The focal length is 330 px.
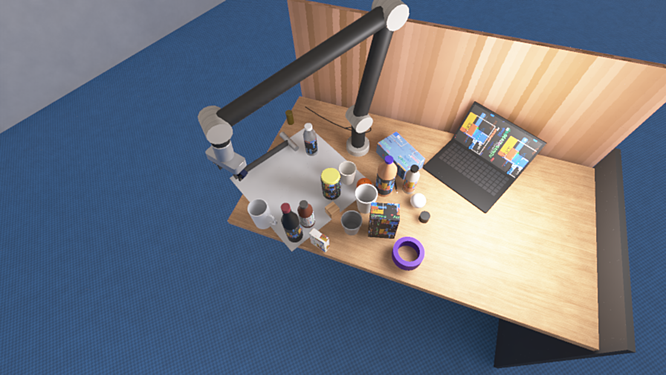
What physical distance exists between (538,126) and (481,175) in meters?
0.30

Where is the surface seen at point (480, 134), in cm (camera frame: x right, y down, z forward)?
(60.0, -21.6, 135.1)

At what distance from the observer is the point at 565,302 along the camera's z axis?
3.592ft

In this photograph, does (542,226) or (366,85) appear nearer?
(366,85)

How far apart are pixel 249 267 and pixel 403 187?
1213 millimetres

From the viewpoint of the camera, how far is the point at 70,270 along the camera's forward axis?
2.12m

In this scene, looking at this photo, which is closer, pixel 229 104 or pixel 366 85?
pixel 229 104

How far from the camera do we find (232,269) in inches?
81.78

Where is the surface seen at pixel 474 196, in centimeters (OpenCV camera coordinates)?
(55.1, 3.6, 129.4)

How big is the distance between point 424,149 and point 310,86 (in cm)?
62.9

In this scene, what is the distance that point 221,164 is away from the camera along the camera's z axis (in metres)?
1.08

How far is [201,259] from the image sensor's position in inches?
83.46

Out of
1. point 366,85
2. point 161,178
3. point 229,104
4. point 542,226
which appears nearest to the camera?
point 229,104

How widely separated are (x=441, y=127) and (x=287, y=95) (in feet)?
5.46

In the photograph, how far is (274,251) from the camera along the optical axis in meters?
2.13

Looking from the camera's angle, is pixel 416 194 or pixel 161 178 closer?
pixel 416 194

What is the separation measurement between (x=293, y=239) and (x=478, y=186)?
2.474 ft

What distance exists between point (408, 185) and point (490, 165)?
0.38 meters

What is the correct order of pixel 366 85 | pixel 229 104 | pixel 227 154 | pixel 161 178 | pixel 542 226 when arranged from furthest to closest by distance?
pixel 161 178 > pixel 542 226 > pixel 366 85 > pixel 227 154 > pixel 229 104

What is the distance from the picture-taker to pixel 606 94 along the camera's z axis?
113.3 cm

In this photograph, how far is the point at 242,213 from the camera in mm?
1309

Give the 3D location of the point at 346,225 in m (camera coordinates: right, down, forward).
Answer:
(0.052, 0.145, 1.261)

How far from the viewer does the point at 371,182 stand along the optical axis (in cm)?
130.7
